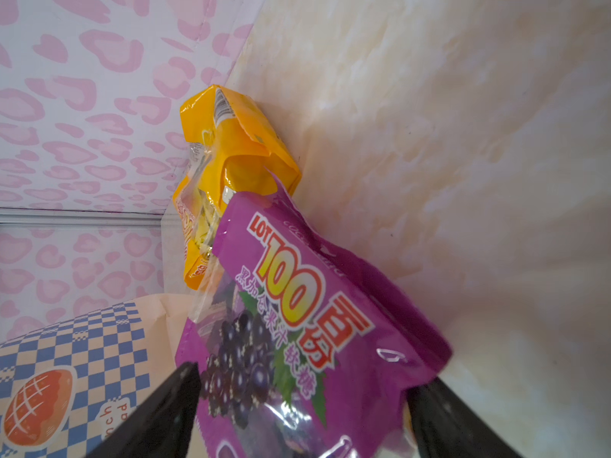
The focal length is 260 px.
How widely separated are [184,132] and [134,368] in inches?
9.02

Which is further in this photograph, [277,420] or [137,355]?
[137,355]

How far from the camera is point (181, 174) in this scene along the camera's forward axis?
60.7cm

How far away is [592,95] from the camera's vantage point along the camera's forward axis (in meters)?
0.09

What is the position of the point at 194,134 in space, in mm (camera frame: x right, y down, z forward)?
(-112, -89, 257)

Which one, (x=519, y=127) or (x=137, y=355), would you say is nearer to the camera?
(x=519, y=127)

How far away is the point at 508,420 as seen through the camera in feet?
0.34

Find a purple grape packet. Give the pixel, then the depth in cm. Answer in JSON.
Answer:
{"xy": [293, 337], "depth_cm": 10.6}

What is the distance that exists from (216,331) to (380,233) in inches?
4.37

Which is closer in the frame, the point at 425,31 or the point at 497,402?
the point at 497,402

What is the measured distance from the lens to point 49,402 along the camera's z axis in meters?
0.21

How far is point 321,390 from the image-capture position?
9.2 cm

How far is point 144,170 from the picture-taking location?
56.4cm

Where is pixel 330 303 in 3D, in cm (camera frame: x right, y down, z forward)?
(0.9, 2.6, 9.7)

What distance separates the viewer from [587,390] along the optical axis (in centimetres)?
8.7

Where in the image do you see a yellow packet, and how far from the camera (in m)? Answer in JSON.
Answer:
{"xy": [228, 170], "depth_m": 0.178}

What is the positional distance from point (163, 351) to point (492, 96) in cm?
33.7

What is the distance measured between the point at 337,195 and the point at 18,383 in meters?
0.30

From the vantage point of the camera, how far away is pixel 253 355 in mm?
124
